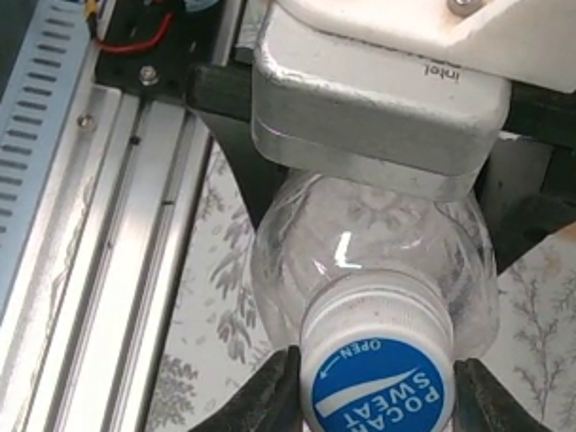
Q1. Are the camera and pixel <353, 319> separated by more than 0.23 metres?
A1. no

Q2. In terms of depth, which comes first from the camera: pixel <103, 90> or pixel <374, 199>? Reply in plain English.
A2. Of pixel <103, 90> and pixel <374, 199>, the lower depth value goes to pixel <374, 199>.

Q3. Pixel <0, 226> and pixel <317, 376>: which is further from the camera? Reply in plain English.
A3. Of the pair pixel <0, 226> and pixel <317, 376>, the one farther out is pixel <0, 226>.

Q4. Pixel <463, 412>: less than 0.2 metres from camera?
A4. yes

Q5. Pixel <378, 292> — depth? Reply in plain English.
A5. Pixel <378, 292> sits 0.140 metres from the camera.

